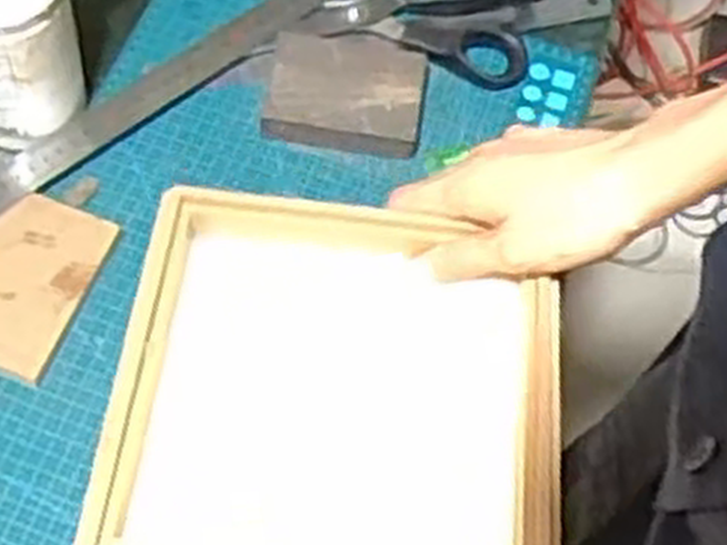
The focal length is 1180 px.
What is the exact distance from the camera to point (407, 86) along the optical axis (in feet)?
2.490

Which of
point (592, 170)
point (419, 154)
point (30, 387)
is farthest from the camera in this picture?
point (419, 154)

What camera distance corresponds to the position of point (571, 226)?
0.522 meters

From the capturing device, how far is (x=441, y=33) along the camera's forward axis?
2.586ft

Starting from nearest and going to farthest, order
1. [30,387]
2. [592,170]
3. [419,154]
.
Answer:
[592,170], [30,387], [419,154]

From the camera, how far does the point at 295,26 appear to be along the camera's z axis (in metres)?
0.782

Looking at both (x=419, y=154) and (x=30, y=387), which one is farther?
(x=419, y=154)

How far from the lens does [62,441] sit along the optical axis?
65.5 centimetres

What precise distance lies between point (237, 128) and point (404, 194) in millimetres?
215

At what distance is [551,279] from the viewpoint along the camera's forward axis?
1.791 feet

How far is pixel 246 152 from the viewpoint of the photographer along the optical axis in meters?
0.744

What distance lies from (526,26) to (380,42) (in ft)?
0.357

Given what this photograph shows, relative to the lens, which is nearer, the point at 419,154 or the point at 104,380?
the point at 104,380

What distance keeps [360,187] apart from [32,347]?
22.5 centimetres

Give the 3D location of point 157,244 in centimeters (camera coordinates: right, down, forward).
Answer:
(-9.9, -1.4, 56.4)

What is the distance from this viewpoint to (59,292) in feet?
2.213

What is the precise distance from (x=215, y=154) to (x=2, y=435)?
21.6cm

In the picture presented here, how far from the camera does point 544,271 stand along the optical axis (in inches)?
21.38

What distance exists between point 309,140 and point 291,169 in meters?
0.022

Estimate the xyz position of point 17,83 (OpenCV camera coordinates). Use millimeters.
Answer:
(-202, -110, 672)

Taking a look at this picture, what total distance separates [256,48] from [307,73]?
5.0cm

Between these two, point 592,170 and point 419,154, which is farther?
point 419,154

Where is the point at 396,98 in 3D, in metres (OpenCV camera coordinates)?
(0.021, -0.112, 0.751)
